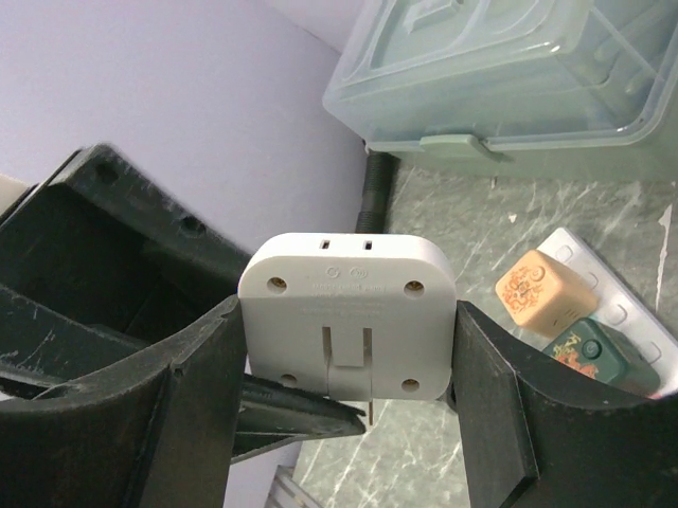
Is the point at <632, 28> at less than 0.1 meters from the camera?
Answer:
No.
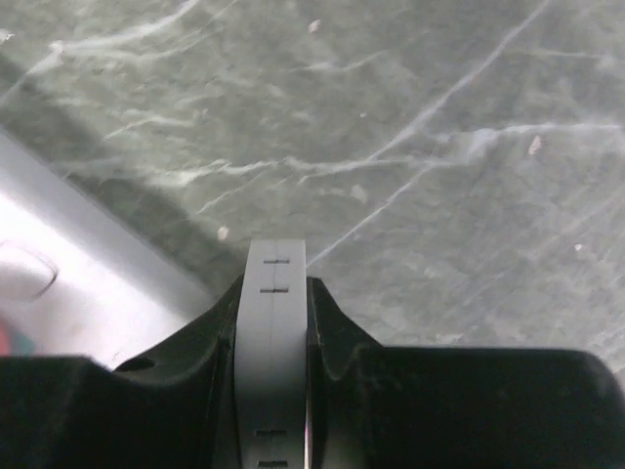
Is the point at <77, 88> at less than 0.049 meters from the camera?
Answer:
No.
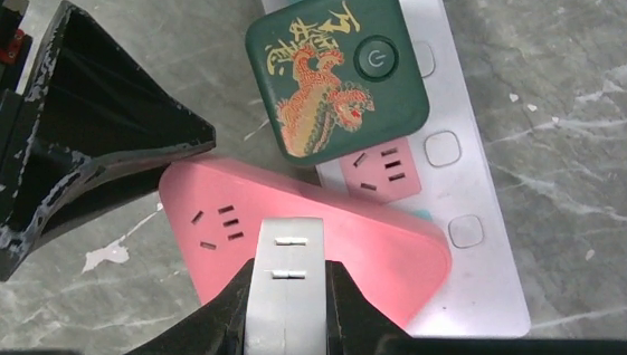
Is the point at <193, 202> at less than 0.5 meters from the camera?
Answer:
Yes.
